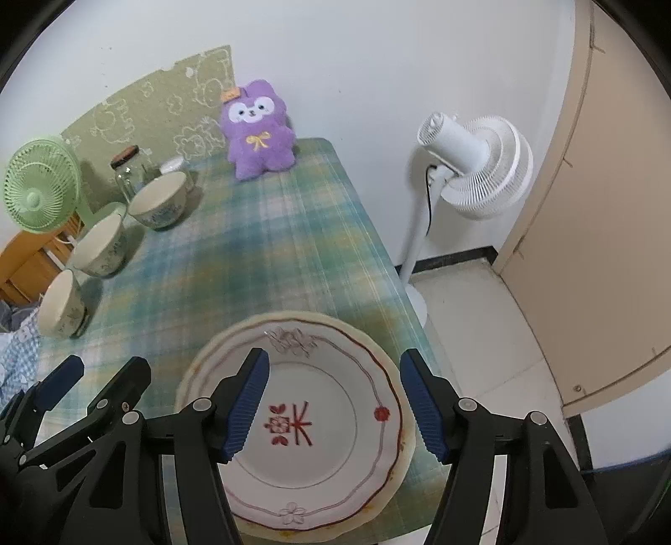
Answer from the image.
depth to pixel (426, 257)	1.11 m
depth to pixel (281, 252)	0.33 m
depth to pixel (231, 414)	0.07 m
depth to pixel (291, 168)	0.46 m
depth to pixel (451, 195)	0.56 m
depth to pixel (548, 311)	0.84 m
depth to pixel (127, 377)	0.09 m
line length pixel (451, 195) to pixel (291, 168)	0.38 m
